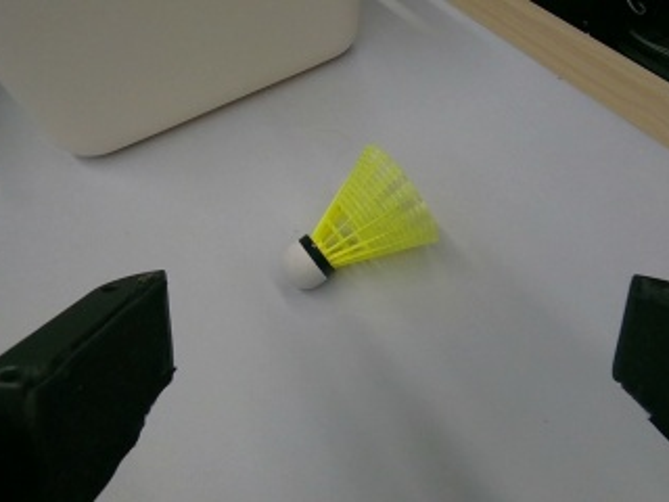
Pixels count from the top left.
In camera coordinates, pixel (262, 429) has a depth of 21.5 centimeters.
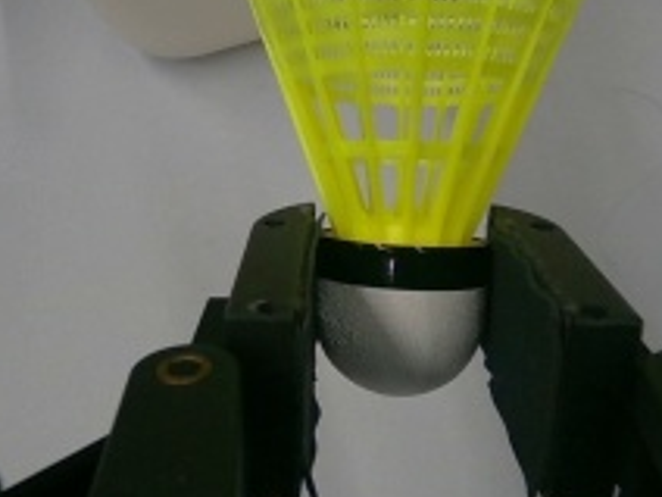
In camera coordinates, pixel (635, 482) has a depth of 7.2 centimeters.
